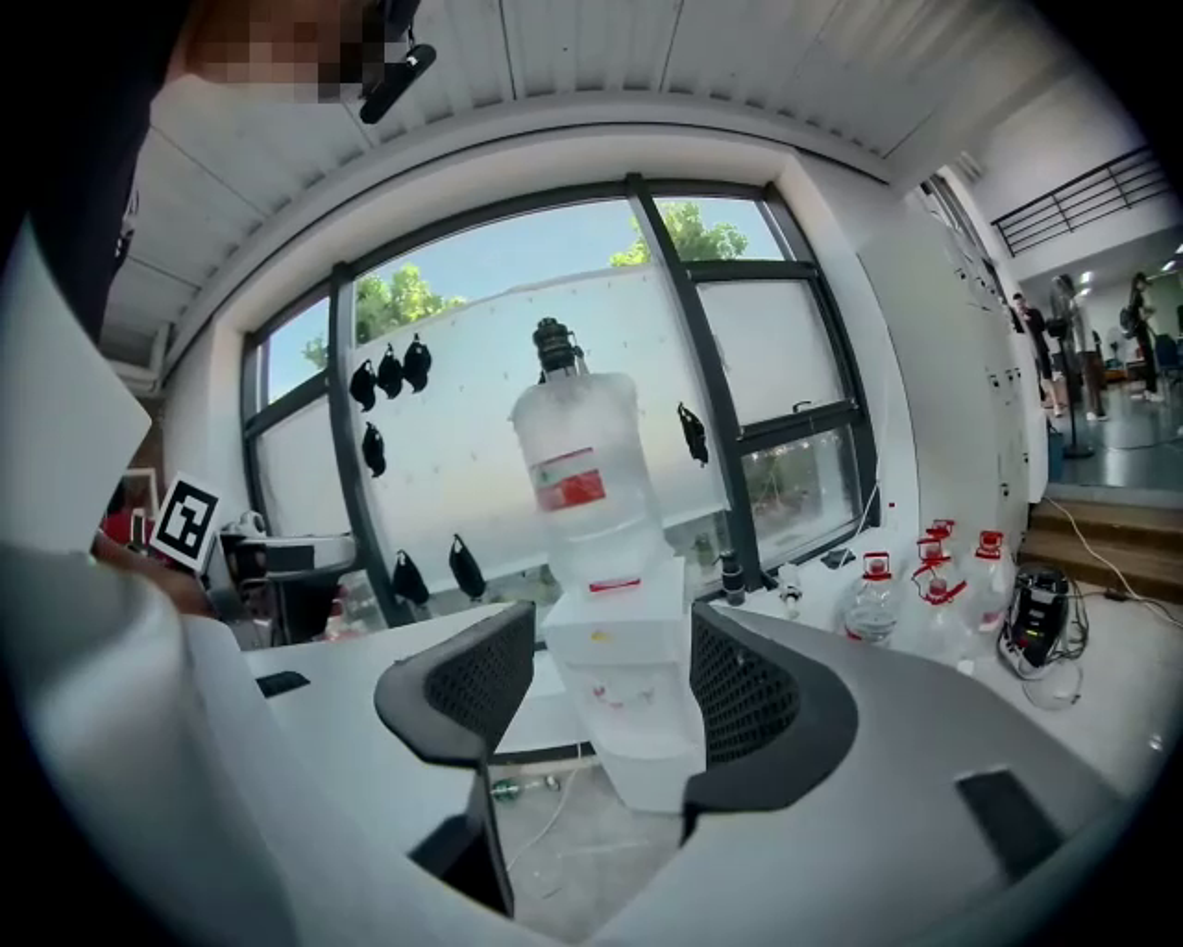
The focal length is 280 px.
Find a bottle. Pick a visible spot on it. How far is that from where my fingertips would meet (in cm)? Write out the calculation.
Where the fingertips would meet: pixel (585, 605), depth ≈ 10.7 cm
Bottle: pixel (577, 430), depth ≈ 51.1 cm
Forward = object depth - fingertip depth = 51.1 - 10.7 = 40.4 cm
Right of the fingertips ≈ -4.0 cm
Down from the fingertips ≈ -13.4 cm
Total distance = √(forward² + right² + down²) = √(40.4² + (-4.0)² + (-13.4)²) = 42.8 cm
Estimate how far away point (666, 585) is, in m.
0.555
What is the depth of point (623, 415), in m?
0.545
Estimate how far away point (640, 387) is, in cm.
117.3
